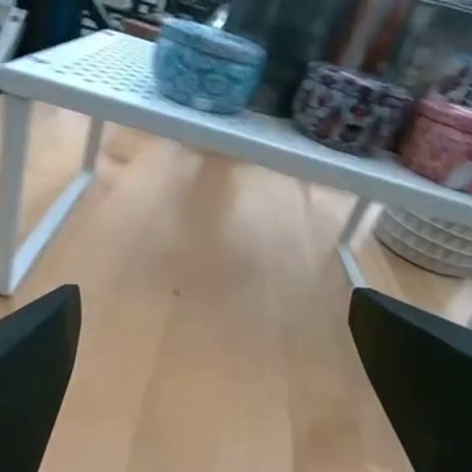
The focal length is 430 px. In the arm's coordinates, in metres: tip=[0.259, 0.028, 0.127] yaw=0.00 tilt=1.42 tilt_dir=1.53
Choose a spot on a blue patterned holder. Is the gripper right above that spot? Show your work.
Blue patterned holder: at (206, 60)
Spot straight below the gripper: below the picture
Gap right in the picture ≈ -0.007 m
Gap up in the picture ≈ 0.149 m
Picture right, in the arm's axes = (cos(yaw), sin(yaw)) = (cos(0.00), sin(0.00)) = (1.000, 0.000)
Picture up, in the arm's axes = (-sin(yaw), cos(yaw)) = (0.000, 1.000)
Move = gap right × picture right + gap up × picture up = -0.007 × (1.000, 0.000) + 0.149 × (0.000, 1.000) = (-0.007, 0.149) m
Goal = tip + move = (0.259, 0.028) + (-0.007, 0.149) = (0.252, 0.177) m
Distance to move = √((-0.007)² + 0.149²) = 0.149 m
Lined up (within 0.02 m)? 0.149 ≥ 0.02, so no
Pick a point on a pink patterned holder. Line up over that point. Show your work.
Pink patterned holder: at (463, 144)
Spot straight below the gripper: below the picture
Gap right in the picture ≈ 0.136 m
Gap up in the picture ≈ 0.132 m
Picture right, in the arm's axes = (cos(yaw), sin(yaw)) = (cos(0.00), sin(0.00)) = (1.000, 0.000)
Picture up, in the arm's axes = (-sin(yaw), cos(yaw)) = (0.000, 1.000)
Move = gap right × picture right + gap up × picture up = 0.136 × (1.000, 0.000) + 0.132 × (0.000, 1.000) = (0.136, 0.132) m
Goal = tip + move = (0.259, 0.028) + (0.136, 0.132) = (0.395, 0.160) m
Distance to move = √(0.136² + 0.132²) = 0.190 m
Already lined up (within 0.02 m)? 0.190 ≥ 0.02, so no
